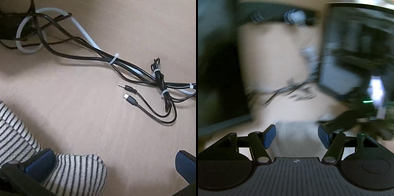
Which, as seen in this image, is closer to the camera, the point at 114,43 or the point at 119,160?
the point at 119,160

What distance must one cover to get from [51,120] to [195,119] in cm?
25.3

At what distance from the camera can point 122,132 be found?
0.244 m

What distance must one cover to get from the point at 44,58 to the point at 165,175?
0.274 metres

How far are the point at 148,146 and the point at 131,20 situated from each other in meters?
0.221

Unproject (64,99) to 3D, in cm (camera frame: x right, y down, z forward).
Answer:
(-4.8, 0.1, 26.2)

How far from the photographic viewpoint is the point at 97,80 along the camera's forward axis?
0.311 meters

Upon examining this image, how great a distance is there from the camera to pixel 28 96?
0.246m

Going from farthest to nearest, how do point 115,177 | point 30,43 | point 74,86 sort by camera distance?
point 30,43, point 74,86, point 115,177

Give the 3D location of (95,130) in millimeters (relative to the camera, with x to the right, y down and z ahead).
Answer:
(-3, 42, 234)

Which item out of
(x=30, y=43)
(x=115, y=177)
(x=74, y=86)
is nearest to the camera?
(x=115, y=177)

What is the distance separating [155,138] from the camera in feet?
0.825

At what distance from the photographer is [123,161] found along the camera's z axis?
0.211m

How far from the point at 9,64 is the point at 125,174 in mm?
248

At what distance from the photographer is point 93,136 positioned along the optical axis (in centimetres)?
22.7

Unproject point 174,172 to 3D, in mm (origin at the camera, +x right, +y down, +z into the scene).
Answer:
(99, 98, 214)

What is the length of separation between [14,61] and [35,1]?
5.58 inches

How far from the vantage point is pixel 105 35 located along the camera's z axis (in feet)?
1.125

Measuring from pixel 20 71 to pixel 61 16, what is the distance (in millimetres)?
116

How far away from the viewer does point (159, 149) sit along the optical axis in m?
0.239

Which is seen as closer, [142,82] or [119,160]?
[119,160]

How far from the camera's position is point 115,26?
32.9cm
